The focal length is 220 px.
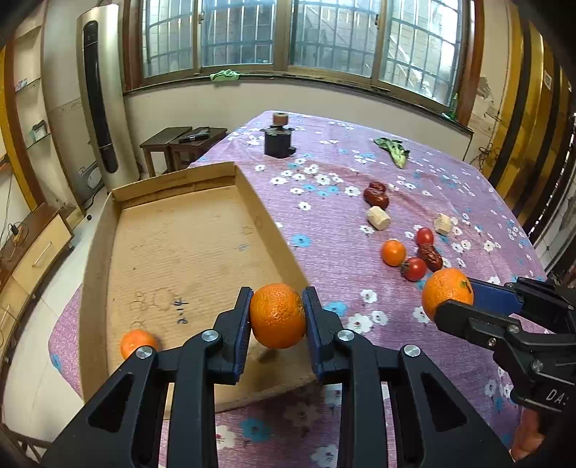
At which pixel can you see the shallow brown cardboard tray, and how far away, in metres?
[187, 230], 0.260 metres

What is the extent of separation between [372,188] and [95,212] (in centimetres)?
204.5

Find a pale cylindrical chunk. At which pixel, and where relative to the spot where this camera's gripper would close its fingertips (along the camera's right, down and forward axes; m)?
(378, 217), offset (0.142, -0.061, 0.159)

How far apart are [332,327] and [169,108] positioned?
6.157 ft

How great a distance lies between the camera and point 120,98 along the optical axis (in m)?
1.178

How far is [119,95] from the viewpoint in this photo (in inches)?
45.64

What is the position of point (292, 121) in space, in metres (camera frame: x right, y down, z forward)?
(0.049, -0.376, 0.657)

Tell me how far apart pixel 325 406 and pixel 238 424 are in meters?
0.071

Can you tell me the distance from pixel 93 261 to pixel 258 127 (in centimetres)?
53.9

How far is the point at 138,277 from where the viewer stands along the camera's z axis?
8.06 inches

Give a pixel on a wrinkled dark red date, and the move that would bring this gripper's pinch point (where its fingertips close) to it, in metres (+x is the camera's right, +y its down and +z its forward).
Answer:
(430,256), offset (0.202, -0.008, 0.110)

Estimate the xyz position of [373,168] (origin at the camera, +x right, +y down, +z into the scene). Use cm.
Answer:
(21.4, -15.1, 44.8)

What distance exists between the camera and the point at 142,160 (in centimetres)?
175.0

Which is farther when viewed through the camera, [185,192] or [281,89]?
[281,89]

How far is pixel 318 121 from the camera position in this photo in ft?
2.221

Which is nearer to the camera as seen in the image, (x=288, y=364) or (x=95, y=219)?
(x=288, y=364)

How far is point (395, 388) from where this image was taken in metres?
0.058

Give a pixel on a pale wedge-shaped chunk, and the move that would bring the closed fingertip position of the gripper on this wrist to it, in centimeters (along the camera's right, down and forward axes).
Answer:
(442,223), offset (27.1, -5.5, 15.8)

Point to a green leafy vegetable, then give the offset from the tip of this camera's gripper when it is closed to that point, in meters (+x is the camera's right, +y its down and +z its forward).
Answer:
[394, 151], offset (0.313, -0.260, 0.372)

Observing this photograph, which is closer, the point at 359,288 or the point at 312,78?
the point at 359,288

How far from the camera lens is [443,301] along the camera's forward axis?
0.093 m

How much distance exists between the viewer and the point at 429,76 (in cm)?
98.3

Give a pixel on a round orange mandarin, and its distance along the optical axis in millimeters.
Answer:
[278,315], 95 millimeters
